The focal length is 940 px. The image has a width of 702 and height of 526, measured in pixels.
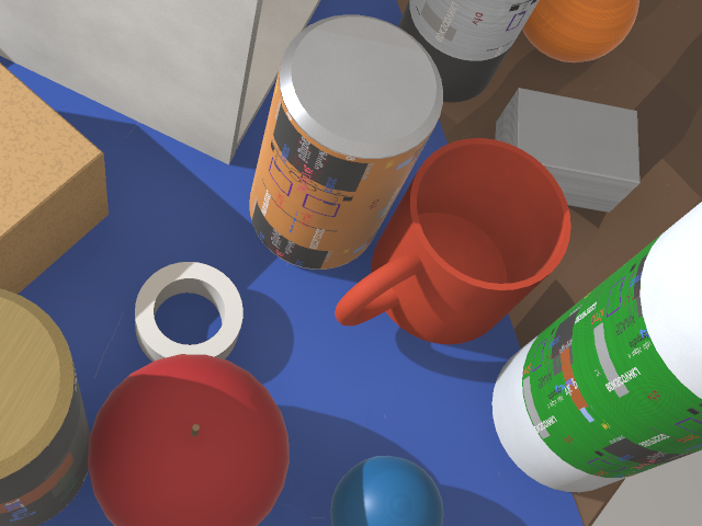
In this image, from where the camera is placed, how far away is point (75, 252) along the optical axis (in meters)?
0.443

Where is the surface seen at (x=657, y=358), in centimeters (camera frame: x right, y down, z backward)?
(10.2, 3.2, -31.6)

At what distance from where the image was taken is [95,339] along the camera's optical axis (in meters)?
0.430

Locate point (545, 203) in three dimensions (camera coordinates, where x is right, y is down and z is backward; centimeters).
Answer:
(8.9, -2.7, -43.1)

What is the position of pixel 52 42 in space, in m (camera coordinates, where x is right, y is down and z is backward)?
(-0.142, -0.105, -0.444)

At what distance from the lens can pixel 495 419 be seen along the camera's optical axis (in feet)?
1.481

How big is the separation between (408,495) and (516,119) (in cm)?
20.6

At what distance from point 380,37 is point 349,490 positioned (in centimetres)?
18.5

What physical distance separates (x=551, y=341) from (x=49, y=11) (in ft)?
0.870

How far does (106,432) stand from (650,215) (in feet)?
1.042

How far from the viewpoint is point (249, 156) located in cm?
48.2

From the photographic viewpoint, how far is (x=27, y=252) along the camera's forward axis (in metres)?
0.406

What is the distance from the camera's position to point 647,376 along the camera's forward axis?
12.77 inches

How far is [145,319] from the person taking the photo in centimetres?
41.8

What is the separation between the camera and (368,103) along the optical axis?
362 millimetres

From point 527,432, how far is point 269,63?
232 millimetres

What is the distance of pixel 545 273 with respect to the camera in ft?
1.322

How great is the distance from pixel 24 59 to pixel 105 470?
226 millimetres
